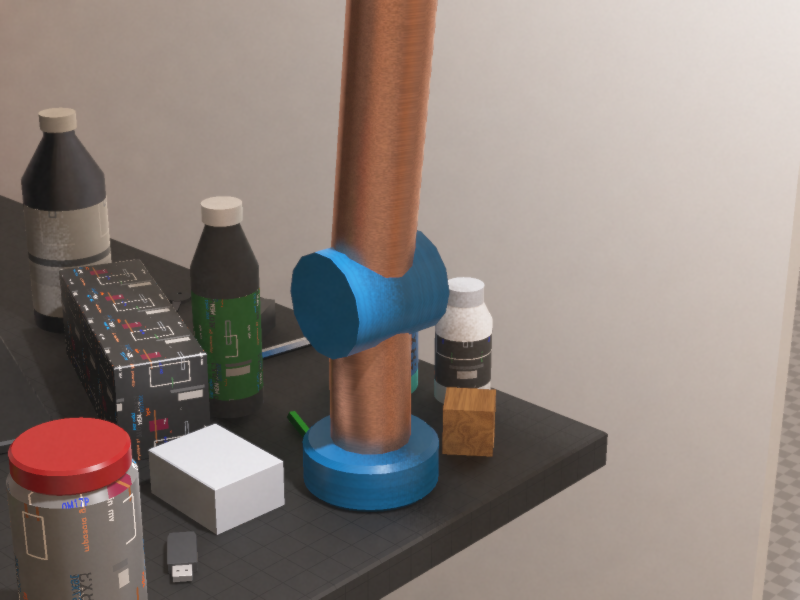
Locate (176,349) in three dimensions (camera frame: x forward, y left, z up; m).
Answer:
(1.055, 0.159, -0.035)

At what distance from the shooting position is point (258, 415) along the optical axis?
112.5cm

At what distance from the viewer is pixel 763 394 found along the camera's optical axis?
50.30 inches

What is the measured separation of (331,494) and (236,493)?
6.6cm

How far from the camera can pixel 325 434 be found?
3.352 feet

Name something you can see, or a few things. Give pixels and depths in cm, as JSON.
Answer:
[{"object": "block", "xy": [469, 421], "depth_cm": 105.7}]

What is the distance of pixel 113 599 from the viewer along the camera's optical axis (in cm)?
81.9

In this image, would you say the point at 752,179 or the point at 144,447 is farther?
the point at 752,179

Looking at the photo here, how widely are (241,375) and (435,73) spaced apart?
0.45 m

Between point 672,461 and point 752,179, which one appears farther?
point 672,461

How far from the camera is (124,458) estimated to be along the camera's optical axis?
31.71 inches

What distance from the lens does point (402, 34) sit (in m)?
0.87

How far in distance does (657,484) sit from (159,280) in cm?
50.2

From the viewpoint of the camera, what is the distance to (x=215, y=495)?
3.132 ft

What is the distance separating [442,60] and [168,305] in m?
0.43

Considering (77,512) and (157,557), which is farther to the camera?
(157,557)

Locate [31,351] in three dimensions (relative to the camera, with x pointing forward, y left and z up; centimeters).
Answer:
(123.2, 30.6, -4.3)

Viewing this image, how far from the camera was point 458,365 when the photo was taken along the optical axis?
3.692ft
